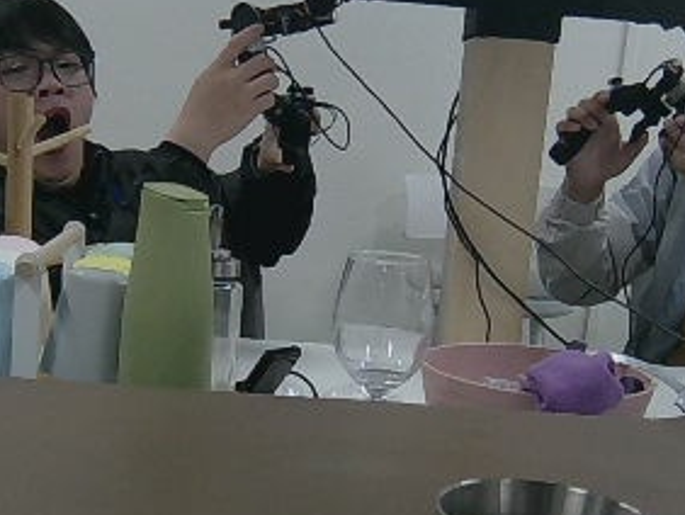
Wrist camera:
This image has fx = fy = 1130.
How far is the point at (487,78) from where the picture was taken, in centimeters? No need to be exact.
137

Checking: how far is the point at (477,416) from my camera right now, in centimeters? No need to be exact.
76

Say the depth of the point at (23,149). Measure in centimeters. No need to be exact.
109

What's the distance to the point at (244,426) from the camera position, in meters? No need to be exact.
0.70

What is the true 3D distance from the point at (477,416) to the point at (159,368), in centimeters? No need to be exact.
23

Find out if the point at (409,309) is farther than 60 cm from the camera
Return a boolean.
true

